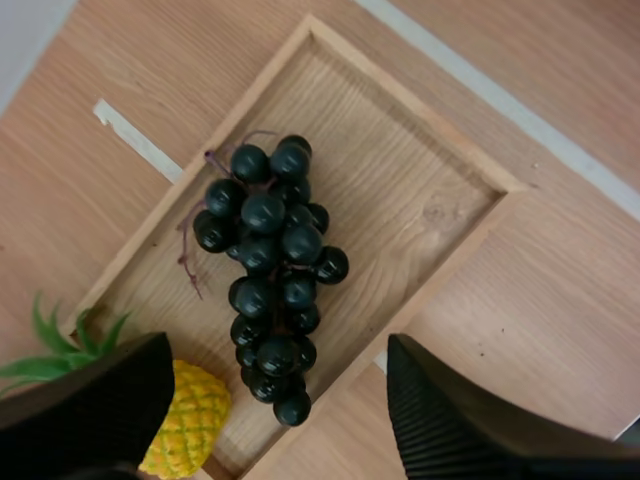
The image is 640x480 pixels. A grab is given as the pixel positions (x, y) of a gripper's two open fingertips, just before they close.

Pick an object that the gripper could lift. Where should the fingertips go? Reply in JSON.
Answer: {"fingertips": [[221, 302], [370, 254]]}

